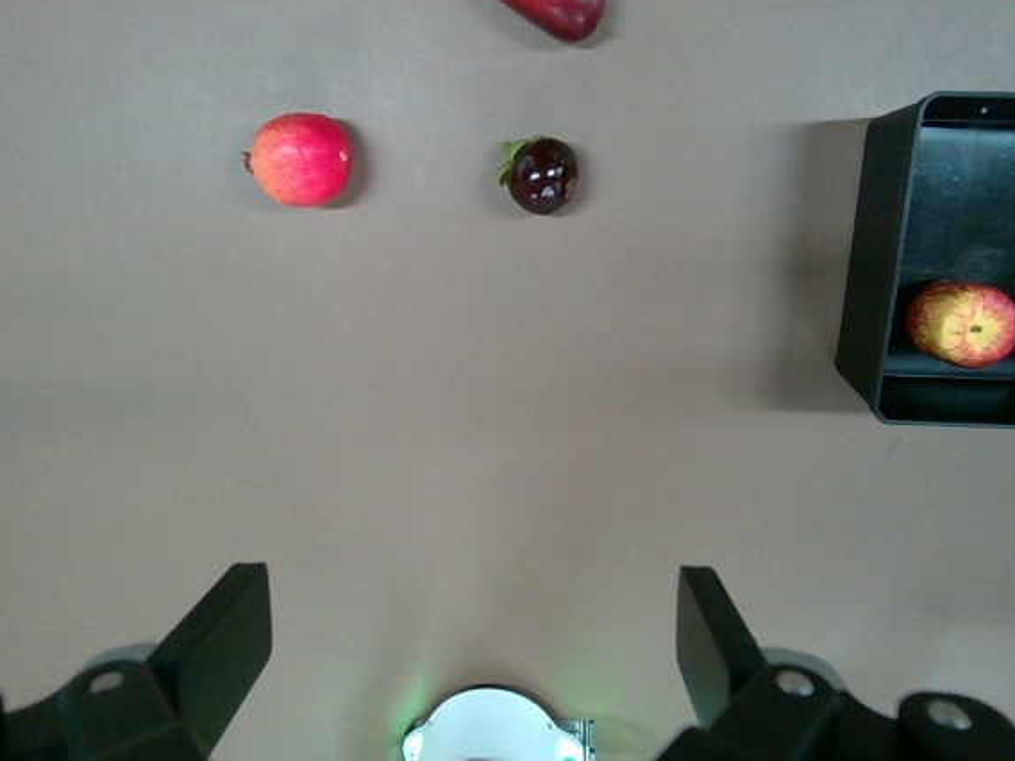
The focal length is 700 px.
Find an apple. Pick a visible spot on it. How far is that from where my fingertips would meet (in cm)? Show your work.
Where the fingertips would meet: at (473, 601), depth ≈ 16.4 cm
Apple: at (965, 326), depth ≈ 53.8 cm
Forward = object depth − fingertip depth = 53.8 − 16.4 = 37.4 cm
Right of the fingertips ≈ 36.2 cm
Down from the fingertips ≈ -7.3 cm
Distance = √(forward² + right² + down²) = √(37.4² + 36.2² + (-7.3)²) = 52.6 cm
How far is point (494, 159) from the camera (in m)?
0.59
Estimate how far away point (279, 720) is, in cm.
74.6
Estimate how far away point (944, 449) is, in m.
0.63
